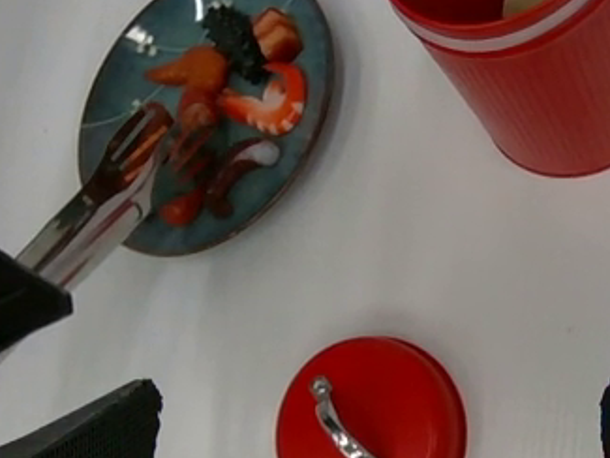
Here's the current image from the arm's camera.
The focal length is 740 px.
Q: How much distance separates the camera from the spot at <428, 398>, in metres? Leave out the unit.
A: 0.371
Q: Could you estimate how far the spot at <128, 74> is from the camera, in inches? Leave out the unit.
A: 22.5
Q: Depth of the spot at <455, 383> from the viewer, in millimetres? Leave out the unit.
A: 387
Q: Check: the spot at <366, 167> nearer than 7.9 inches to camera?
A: No
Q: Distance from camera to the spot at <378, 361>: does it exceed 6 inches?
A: Yes
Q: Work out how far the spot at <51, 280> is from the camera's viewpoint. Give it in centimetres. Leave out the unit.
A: 42.4
